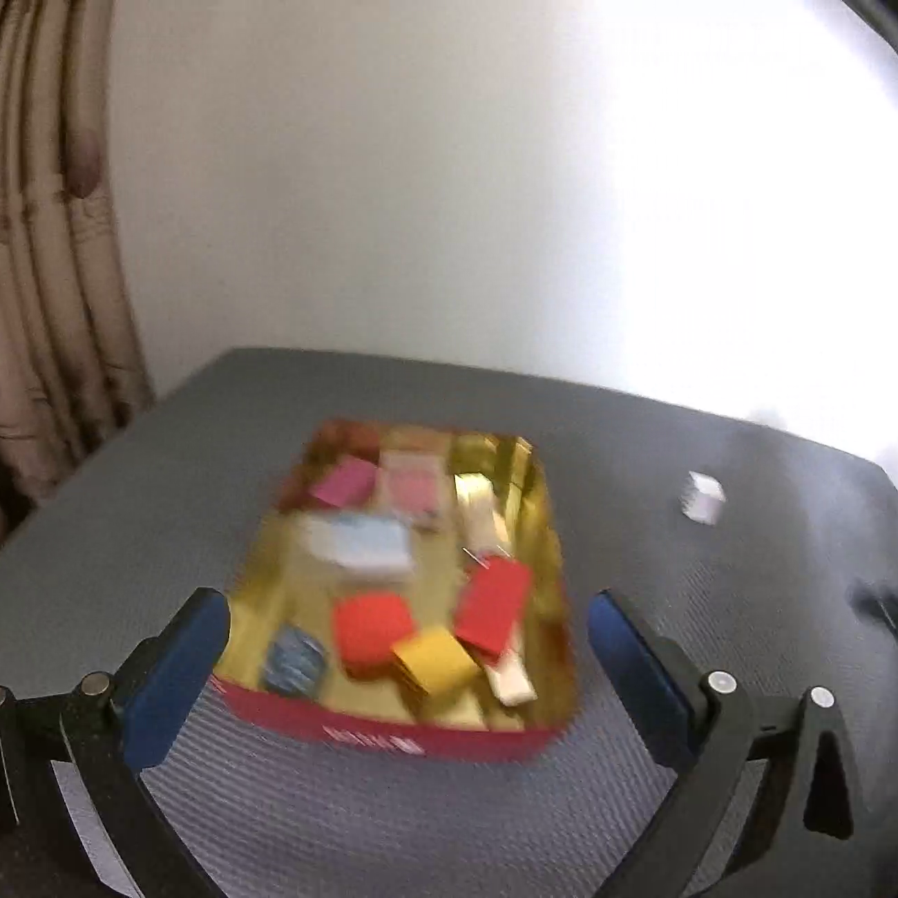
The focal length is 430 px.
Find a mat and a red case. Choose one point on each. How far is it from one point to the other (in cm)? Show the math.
Mat: at (343, 816), depth ≈ 16.9 cm
Red case: at (374, 633), depth ≈ 23.7 cm
Difference across the image ≈ 9.0 cm
Depth difference = 23.7 - 16.9 = 6.8 cm
Straight-line distance = sqrt(difference across the image^2 + depth difference^2) = sqrt(9.0^2 + 6.8^2) = 11.3 cm
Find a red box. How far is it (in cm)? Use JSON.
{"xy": [383, 735], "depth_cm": 18.4}
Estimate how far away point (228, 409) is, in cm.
49.5
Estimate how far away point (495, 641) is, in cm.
21.4
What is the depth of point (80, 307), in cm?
56.6
